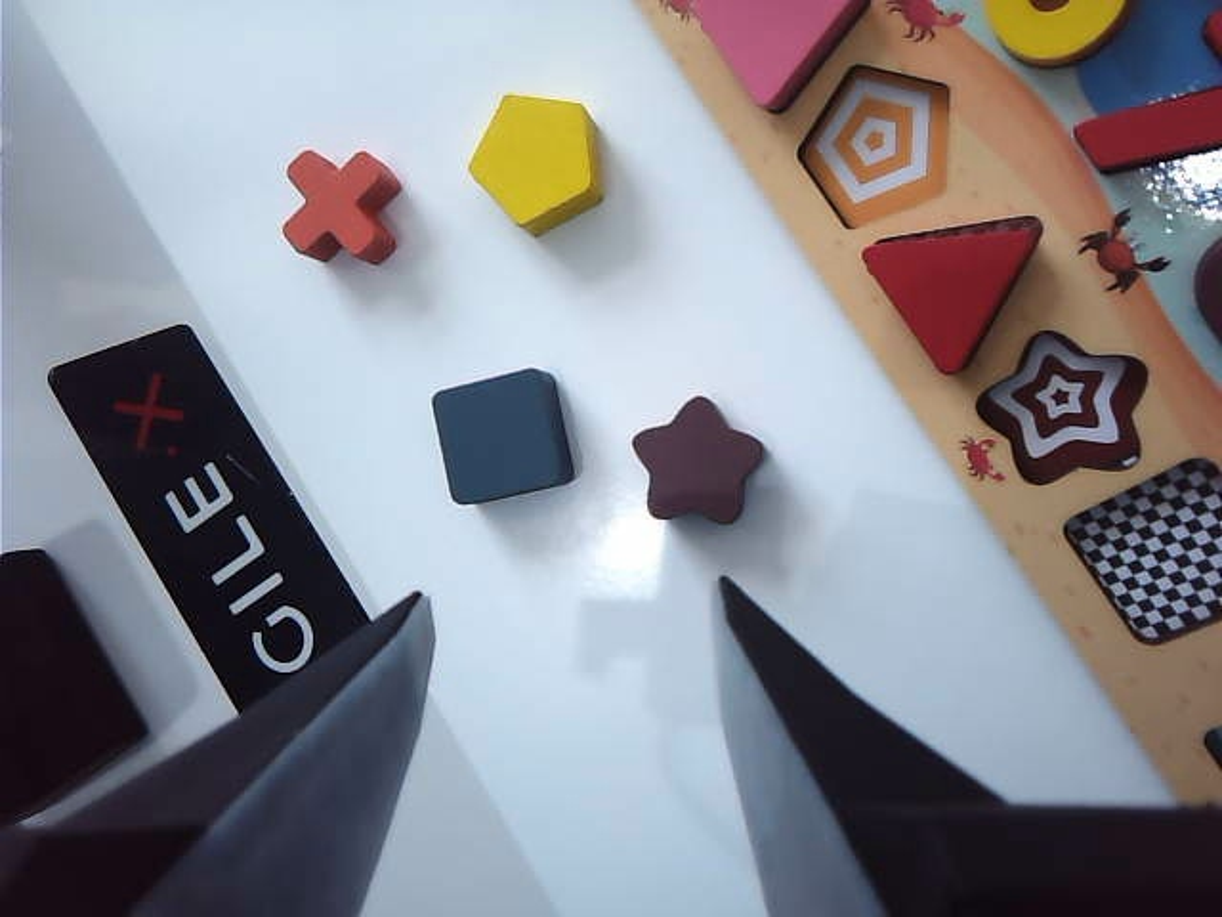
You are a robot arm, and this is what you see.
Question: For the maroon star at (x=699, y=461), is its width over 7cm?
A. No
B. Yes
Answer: A

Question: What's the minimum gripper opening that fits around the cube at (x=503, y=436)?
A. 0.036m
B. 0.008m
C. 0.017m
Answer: A

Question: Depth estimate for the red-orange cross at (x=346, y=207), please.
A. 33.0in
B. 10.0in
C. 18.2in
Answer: B

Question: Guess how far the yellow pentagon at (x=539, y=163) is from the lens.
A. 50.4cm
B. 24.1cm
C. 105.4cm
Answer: B

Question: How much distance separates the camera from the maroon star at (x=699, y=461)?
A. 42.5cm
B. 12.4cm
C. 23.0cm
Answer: C

